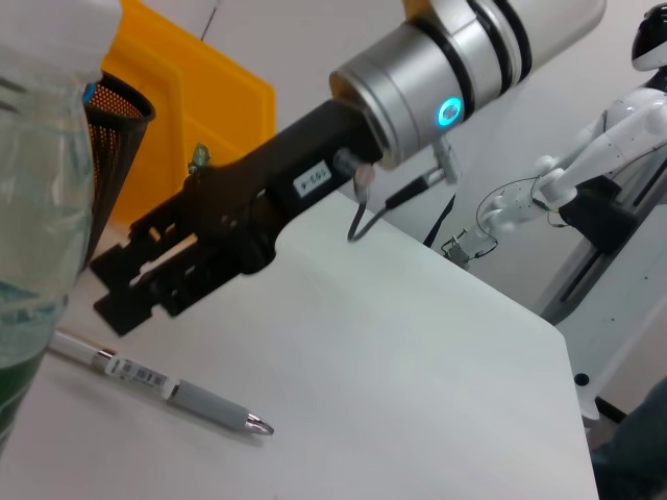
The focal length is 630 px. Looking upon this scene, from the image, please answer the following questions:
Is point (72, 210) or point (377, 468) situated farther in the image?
point (377, 468)

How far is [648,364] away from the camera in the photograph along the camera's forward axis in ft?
9.32

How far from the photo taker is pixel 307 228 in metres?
0.66

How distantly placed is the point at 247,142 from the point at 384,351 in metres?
0.21

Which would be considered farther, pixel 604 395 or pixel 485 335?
pixel 604 395

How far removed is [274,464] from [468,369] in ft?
0.89

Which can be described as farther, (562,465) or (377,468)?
(562,465)

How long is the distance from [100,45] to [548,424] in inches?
19.36

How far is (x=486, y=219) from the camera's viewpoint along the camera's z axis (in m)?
2.02

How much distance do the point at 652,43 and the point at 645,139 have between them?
35.0 cm

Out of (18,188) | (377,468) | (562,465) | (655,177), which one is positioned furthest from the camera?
(655,177)

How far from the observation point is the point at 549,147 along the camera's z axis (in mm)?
2513

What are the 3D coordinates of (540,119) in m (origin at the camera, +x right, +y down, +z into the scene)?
(0.836, -0.522, 2.496)

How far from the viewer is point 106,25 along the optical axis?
0.483ft

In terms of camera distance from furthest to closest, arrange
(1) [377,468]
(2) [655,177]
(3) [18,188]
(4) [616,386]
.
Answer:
(4) [616,386]
(2) [655,177]
(1) [377,468]
(3) [18,188]

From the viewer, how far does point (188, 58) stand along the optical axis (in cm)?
54.8

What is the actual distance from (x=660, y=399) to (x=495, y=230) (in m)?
0.84

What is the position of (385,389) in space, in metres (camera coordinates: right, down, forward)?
(0.041, 0.096, 0.444)

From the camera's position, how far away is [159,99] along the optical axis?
41.4cm

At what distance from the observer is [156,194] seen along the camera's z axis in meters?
0.43

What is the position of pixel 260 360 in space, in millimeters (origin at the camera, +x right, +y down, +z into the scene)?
(-41, 67, 394)

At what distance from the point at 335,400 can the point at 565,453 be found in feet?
0.72

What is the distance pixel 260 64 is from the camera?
871mm
